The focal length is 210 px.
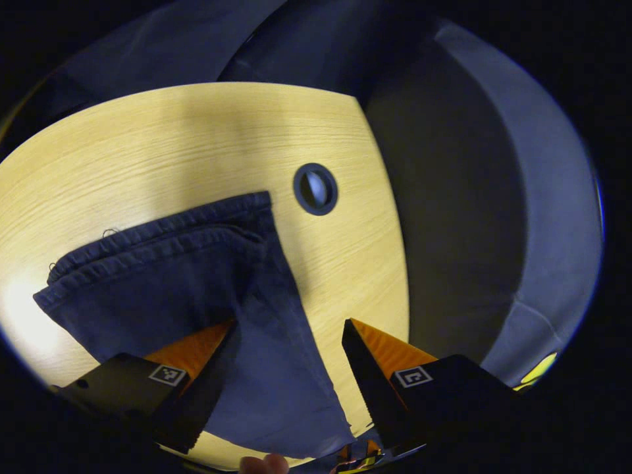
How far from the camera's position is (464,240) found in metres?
0.251

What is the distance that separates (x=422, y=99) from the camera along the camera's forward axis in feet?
0.693

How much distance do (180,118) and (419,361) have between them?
11.61 inches

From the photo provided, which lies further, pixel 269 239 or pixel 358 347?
pixel 269 239

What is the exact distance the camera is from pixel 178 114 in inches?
5.86

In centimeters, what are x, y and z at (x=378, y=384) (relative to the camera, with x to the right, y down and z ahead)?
(3.1, 7.7, 7.2)

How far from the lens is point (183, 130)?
0.512 feet

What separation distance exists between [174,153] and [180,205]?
0.061 meters

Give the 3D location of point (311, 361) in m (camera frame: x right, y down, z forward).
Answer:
(-0.002, 0.208, 0.260)

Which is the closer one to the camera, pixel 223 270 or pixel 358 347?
pixel 358 347

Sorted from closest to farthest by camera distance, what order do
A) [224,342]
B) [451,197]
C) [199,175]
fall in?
[224,342], [199,175], [451,197]

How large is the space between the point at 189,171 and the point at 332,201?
18.3cm

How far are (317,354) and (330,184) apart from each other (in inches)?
11.09

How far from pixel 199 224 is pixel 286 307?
5.70 inches

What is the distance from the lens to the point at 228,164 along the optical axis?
192 mm

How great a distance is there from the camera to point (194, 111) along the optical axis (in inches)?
6.29

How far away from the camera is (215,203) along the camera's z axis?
0.598ft

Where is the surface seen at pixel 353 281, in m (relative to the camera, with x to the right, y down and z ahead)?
(0.059, 0.077, 0.313)

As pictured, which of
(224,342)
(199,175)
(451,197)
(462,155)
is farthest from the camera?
(451,197)

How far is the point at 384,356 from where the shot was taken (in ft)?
0.298

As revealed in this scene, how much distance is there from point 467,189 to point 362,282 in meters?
0.225

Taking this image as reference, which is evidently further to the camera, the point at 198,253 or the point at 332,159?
the point at 332,159

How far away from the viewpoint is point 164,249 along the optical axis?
0.486ft
